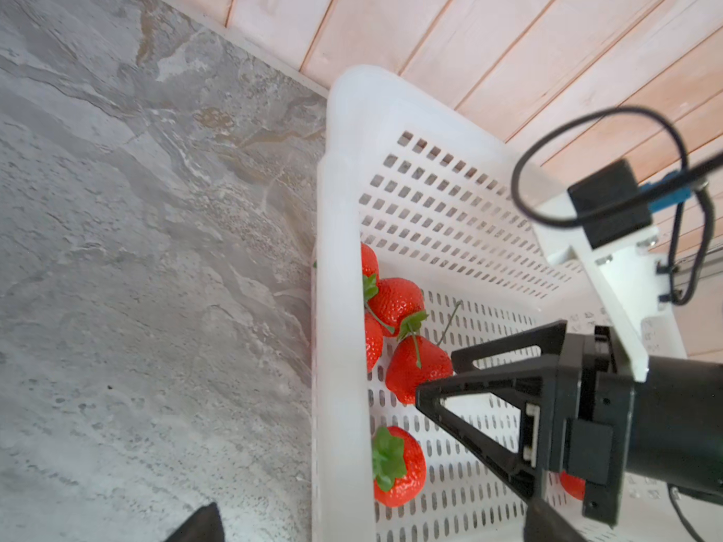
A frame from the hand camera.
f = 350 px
[INFO] the white basket at (x=414, y=172) fingertip range: 17 cm
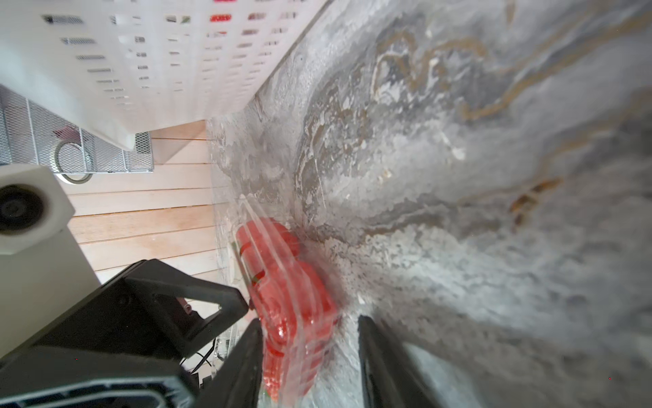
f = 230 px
[INFO] the white basket at (x=130, y=67) fingertip range: 13 cm
